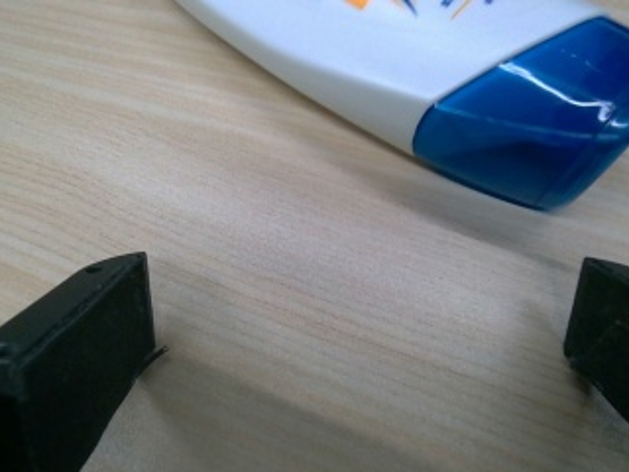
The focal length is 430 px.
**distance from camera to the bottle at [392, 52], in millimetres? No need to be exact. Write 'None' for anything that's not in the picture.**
96 mm

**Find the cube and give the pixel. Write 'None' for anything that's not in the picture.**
None

